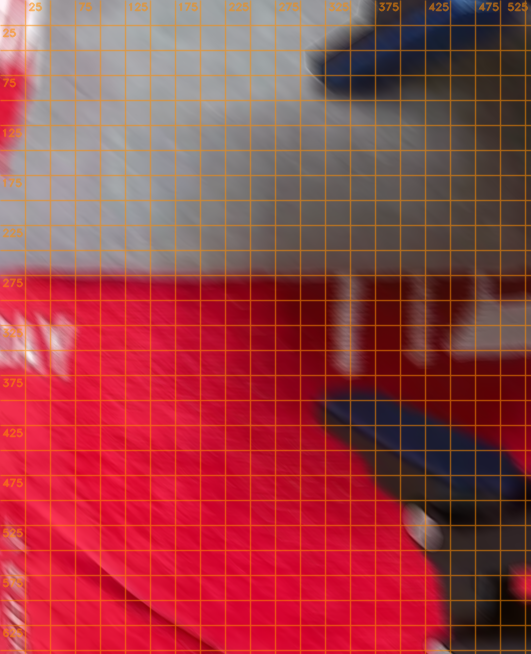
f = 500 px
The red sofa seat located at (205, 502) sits twenty-one centimetres from the camera.
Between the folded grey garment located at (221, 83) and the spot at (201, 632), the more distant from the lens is the spot at (201, 632).
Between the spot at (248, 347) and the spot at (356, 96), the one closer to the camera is the spot at (356, 96).
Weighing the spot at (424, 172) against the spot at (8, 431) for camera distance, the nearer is the spot at (424, 172).
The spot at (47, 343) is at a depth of twenty-seven centimetres.
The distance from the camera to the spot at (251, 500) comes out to twenty centimetres.
